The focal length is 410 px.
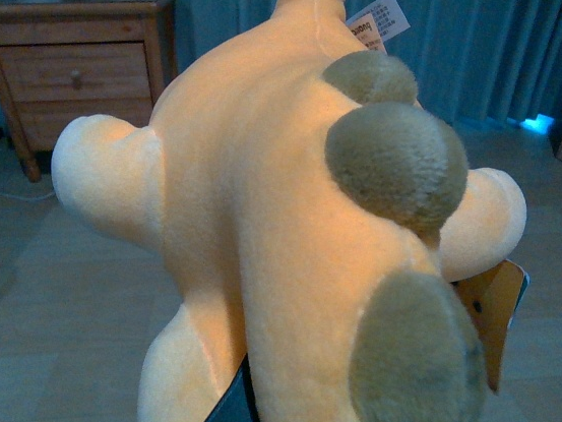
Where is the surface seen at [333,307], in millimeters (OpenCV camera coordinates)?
(8, 15, 61)

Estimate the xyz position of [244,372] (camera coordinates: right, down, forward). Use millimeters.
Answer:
(-7, 31, 77)

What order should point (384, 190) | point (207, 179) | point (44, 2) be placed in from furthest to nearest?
point (44, 2) → point (207, 179) → point (384, 190)

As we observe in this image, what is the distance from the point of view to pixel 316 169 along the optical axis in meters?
0.064

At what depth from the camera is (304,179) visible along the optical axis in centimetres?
6.5

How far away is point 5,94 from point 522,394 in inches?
55.27

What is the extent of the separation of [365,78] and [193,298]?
0.079m

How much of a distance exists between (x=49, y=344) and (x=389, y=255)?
0.831 meters

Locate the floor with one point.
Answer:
(27, 314)

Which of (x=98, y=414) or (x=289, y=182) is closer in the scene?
(x=289, y=182)

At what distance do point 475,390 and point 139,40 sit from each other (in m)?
1.240

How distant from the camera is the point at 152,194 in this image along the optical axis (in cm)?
12.0

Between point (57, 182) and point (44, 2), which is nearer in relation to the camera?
point (57, 182)

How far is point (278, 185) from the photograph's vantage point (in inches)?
2.67

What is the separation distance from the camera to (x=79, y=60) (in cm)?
110.8

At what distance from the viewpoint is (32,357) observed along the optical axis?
2.300ft

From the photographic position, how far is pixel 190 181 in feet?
0.359

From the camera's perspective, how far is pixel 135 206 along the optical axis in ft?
0.404

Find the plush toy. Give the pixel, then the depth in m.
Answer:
[271,212], 0.067 m
